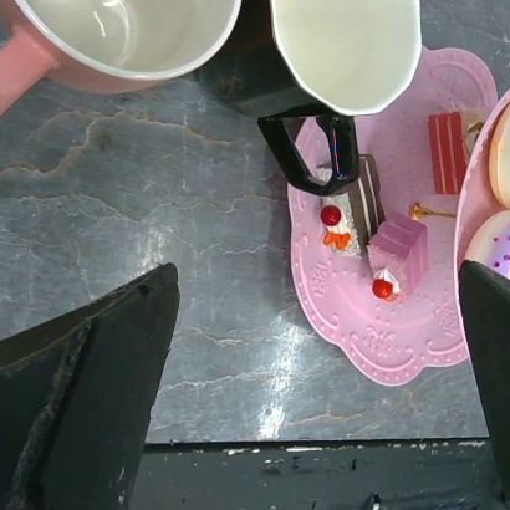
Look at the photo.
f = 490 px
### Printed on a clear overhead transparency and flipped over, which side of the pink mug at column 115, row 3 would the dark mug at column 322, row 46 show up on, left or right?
Left

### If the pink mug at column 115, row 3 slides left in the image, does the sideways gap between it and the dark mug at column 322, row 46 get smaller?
No

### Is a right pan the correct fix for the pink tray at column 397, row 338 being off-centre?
Yes

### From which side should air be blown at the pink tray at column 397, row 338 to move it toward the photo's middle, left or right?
Right

